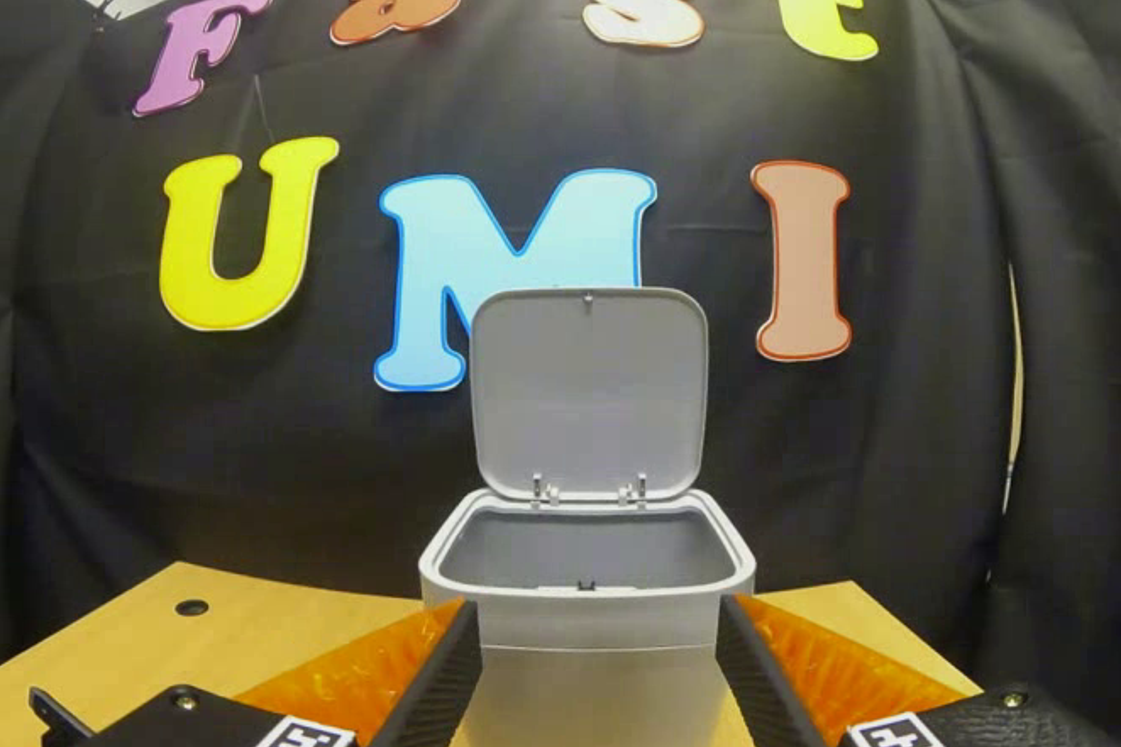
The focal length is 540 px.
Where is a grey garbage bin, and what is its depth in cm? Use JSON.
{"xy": [596, 556], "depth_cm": 45.2}
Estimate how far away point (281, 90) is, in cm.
59.6
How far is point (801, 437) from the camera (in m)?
0.709
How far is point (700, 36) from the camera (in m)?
0.639
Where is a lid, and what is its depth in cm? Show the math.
Position in the image: (588, 353)
Edge pixels: (471, 395), (705, 395)
Apparent size = 705 - 471 = 234 px
Physical size ≈ 19.1 cm
Depth = focal length · physical size / apparent size = 540 · 19.1 / 234 = 44.1 cm
